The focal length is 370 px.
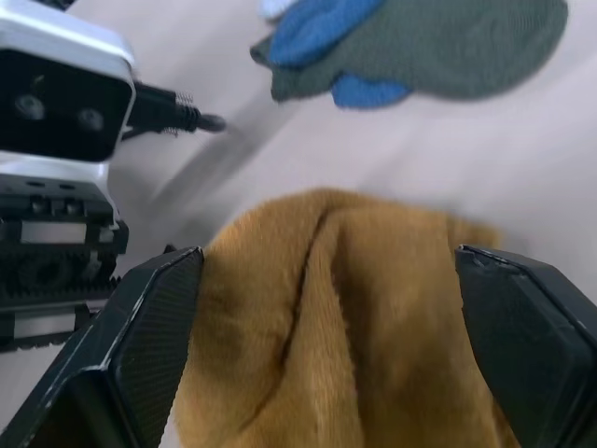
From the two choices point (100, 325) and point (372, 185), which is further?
point (372, 185)

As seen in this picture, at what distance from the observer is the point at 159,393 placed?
0.07 meters

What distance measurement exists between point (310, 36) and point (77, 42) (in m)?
0.12

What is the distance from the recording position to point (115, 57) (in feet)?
0.41

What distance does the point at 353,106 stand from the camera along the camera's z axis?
0.20 meters

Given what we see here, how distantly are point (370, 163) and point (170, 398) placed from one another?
0.14 meters

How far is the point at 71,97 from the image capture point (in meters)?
0.12

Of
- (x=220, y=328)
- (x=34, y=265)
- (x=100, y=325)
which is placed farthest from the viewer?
(x=34, y=265)

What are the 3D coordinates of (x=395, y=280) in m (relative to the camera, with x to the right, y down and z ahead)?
(0.032, 0.018, 0.115)

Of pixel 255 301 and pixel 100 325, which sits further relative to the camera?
pixel 255 301

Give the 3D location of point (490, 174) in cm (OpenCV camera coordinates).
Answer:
(7.9, -2.0, 14.7)

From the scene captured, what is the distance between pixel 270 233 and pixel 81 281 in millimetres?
90

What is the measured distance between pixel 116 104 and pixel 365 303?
10.8cm

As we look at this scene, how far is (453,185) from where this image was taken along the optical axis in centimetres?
15.2

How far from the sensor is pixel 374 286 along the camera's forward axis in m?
0.11

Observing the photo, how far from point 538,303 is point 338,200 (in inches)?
2.50

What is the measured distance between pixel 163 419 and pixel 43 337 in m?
0.09

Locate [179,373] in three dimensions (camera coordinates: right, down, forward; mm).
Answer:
(-25, 34, 82)

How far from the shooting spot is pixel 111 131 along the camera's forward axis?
0.14 metres

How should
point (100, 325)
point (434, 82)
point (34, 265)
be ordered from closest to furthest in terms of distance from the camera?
1. point (100, 325)
2. point (34, 265)
3. point (434, 82)

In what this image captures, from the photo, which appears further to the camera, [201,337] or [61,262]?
[61,262]

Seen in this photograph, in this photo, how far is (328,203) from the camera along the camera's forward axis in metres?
0.11

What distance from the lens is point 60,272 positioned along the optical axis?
13.5cm
